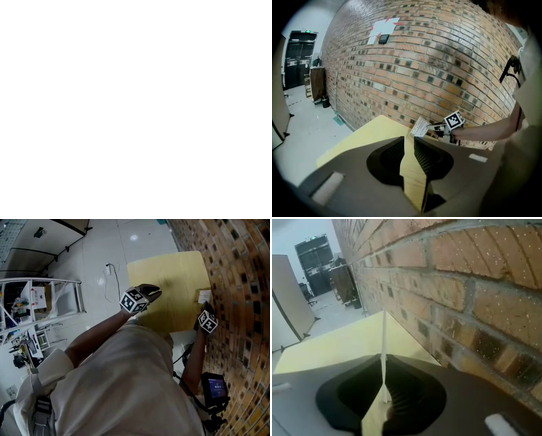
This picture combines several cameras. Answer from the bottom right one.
Between the surface at x=446, y=277 and the surface at x=302, y=272, the nearer to the camera turns out to be the surface at x=446, y=277.
In camera coordinates, the surface at x=417, y=243 has a depth of 0.14 meters.
The z-distance from the camera to the surface at x=321, y=314 is 2.33 meters.
The depth of the surface at x=449, y=262 is 0.12 meters.
